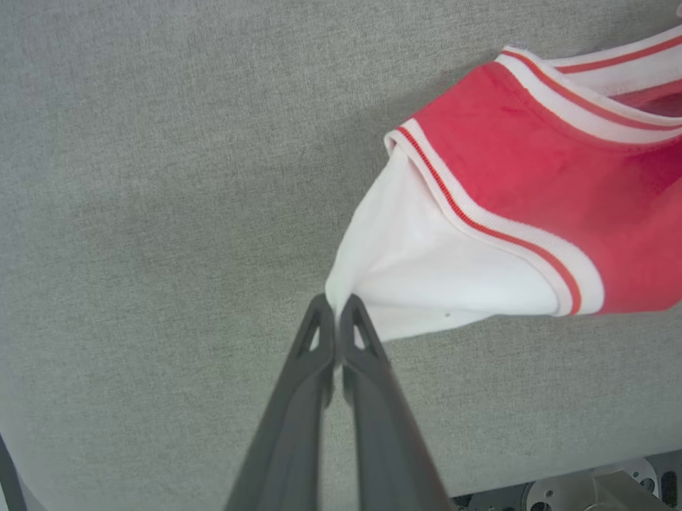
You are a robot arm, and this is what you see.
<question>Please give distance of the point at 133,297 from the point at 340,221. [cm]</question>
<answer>Around 12.9 centimeters, point to point.</answer>
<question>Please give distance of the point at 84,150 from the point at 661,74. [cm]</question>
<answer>Around 30.1 centimeters, point to point.</answer>
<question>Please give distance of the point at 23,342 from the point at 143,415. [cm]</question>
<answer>Around 9.1 centimeters, point to point.</answer>
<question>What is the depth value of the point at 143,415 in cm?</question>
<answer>20.7 centimeters or so.</answer>
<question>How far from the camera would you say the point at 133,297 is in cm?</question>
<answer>It's about 20.2 centimeters away.</answer>
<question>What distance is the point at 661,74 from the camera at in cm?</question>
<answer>Estimated at 15.4 centimeters.</answer>
